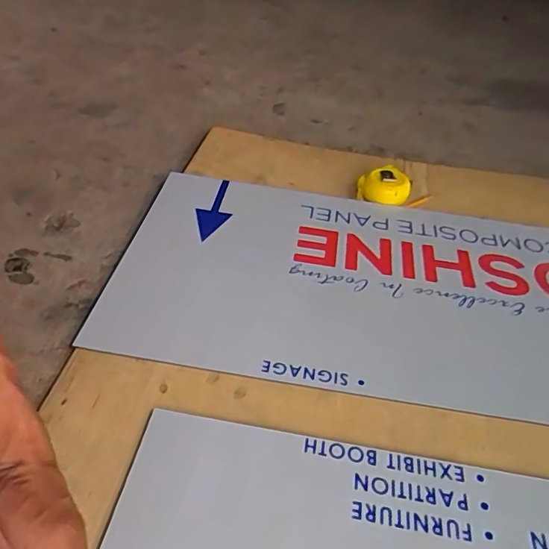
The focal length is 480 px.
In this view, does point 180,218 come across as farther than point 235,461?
Yes

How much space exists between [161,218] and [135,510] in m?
0.40

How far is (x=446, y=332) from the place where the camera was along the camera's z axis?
2.144 ft

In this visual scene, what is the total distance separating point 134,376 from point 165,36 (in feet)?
3.78

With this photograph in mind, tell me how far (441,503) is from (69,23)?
4.797ft

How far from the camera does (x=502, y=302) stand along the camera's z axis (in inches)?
24.62

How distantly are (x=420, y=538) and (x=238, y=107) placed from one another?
866 millimetres

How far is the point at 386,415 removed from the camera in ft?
1.63

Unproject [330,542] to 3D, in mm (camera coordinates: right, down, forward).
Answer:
(48, 233, 419)

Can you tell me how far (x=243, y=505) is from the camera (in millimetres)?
444

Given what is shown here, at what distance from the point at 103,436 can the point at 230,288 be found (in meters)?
0.27

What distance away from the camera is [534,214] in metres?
0.78

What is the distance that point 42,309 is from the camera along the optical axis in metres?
0.59

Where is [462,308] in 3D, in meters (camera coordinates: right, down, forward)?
(0.244, 0.044, 0.623)

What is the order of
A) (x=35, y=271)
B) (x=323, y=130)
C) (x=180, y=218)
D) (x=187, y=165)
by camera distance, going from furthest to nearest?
(x=323, y=130) > (x=187, y=165) > (x=180, y=218) > (x=35, y=271)

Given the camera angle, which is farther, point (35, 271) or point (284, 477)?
point (35, 271)

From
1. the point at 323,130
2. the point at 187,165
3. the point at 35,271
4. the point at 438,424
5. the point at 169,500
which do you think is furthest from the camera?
the point at 323,130

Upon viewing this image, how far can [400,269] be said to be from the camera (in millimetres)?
659

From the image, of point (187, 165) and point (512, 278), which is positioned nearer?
point (512, 278)

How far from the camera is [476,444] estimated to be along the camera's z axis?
1.579ft

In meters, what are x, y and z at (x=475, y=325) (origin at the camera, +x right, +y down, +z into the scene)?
(0.266, 0.068, 0.637)

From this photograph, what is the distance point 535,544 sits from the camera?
412 millimetres

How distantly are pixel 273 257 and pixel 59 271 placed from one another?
0.28 meters
